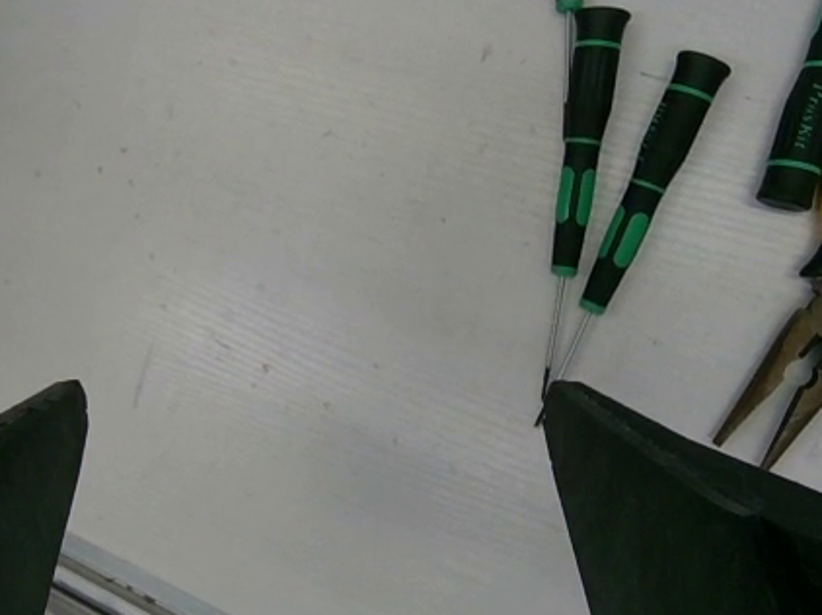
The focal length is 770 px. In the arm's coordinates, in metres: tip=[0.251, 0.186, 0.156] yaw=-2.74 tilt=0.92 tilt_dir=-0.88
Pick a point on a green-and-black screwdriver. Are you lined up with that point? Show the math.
Green-and-black screwdriver: at (598, 24)
Where the gripper would land, going straight down: (460, 350)
Error right in the image ≈ 0.054 m
Error up in the image ≈ 0.118 m
Image right, in the arm's axes = (cos(yaw), sin(yaw)) = (cos(-2.74), sin(-2.74)) = (-0.920, -0.391)
Image up, in the arm's axes = (-sin(yaw), cos(yaw)) = (0.391, -0.920)
Move = error right · image right + error up · image up = 0.054 · (-0.920, -0.391) + 0.118 · (0.391, -0.920) = (-0.004, -0.130) m
New position = tip + move = (0.251, 0.186) + (-0.004, -0.130) = (0.247, 0.056) m
Distance to move = √((-0.004)² + (-0.130)²) = 0.130 m
Lined up (within 0.02 m)? 0.130 ≥ 0.02, so no
